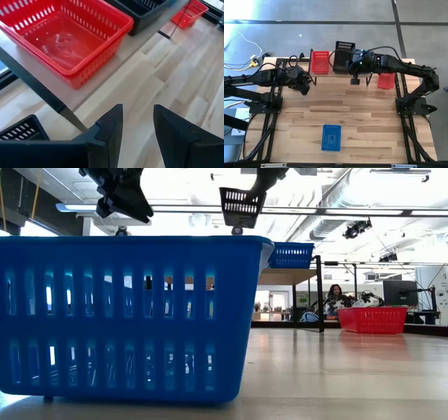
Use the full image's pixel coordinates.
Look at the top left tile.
Input: Robot, how far are your fingertips from the red basket near (53, 37)? Report lengths in inches. Reply in plain English.
Output: Around 8.0 inches, I'd say.
